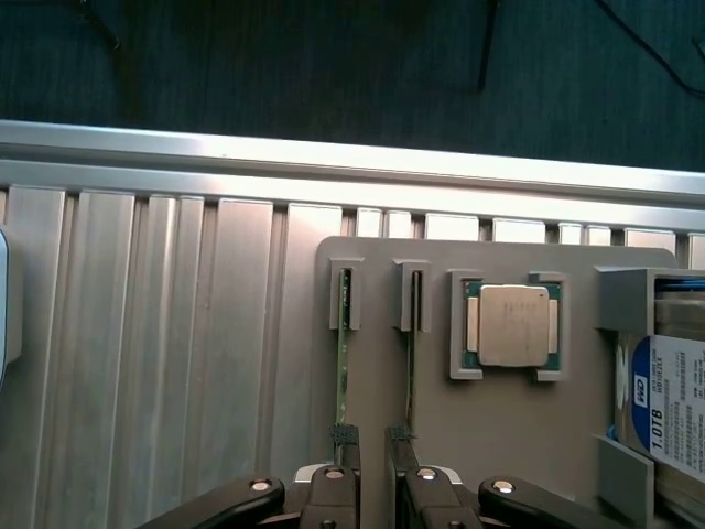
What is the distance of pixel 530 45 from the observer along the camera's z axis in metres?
1.16

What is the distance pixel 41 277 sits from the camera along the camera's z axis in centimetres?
24.3

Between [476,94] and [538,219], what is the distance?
101.3 centimetres

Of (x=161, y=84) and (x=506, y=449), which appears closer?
(x=506, y=449)

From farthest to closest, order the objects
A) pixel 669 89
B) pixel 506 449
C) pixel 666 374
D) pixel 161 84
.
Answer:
pixel 669 89 → pixel 161 84 → pixel 506 449 → pixel 666 374

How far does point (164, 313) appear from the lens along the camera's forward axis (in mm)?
245

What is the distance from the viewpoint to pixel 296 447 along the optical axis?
0.791 feet

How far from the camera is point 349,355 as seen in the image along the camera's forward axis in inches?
9.48

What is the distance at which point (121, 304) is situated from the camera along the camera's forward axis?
0.24m

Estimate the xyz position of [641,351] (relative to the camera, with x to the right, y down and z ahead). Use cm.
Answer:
(14.8, 4.1, 21.9)

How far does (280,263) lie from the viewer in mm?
250

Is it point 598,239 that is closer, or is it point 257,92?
point 598,239

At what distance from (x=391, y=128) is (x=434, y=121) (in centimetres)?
11.5

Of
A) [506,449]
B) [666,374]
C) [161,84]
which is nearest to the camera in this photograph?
[666,374]

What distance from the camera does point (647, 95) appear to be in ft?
3.86

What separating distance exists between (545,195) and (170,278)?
0.742 ft

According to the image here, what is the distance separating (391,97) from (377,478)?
1.06 metres

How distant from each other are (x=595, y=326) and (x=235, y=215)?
0.707ft

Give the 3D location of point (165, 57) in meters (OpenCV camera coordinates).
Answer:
(-0.476, -0.543, 1.102)

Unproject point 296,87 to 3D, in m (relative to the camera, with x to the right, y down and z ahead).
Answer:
(-0.141, -0.469, 1.114)

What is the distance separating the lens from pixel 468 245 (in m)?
0.25

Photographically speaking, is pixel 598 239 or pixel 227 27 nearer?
pixel 598 239

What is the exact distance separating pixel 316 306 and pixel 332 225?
4.8cm
